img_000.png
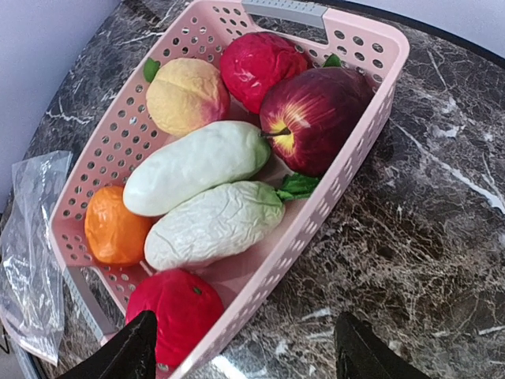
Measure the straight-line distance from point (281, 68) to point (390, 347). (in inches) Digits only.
8.8
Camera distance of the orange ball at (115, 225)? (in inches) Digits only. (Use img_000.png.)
8.5
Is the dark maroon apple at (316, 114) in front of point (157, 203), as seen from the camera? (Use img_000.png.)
Yes.
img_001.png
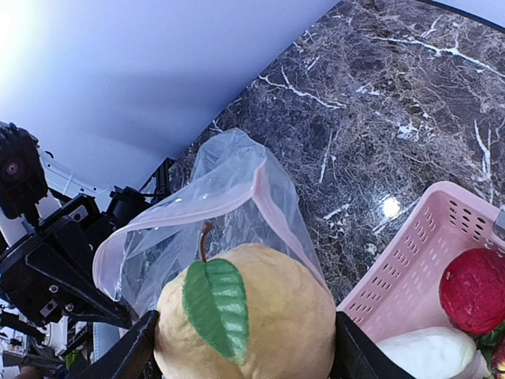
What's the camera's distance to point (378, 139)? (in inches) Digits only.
13.0
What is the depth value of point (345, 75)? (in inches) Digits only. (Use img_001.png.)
16.3
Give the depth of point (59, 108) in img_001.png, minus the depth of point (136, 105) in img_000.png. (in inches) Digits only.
12.3
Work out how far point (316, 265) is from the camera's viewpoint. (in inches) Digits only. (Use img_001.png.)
12.4
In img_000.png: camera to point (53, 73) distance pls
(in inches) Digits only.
20.4
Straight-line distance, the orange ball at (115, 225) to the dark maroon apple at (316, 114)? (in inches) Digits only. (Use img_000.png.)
7.3
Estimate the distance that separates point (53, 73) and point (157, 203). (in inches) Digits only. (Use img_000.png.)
23.5
